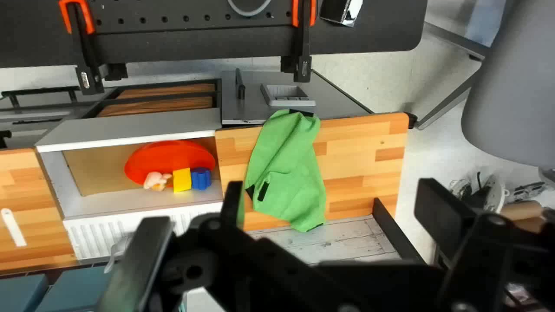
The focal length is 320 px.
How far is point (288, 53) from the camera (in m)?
0.569
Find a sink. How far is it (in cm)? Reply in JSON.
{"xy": [108, 205], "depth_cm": 68.9}
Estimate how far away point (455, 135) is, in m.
1.322
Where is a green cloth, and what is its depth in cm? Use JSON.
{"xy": [288, 186], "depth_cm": 65.4}
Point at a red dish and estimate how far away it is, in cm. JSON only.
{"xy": [160, 156], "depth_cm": 66.1}
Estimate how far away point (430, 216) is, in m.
0.148
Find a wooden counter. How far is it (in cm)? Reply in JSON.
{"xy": [360, 165], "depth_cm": 66.9}
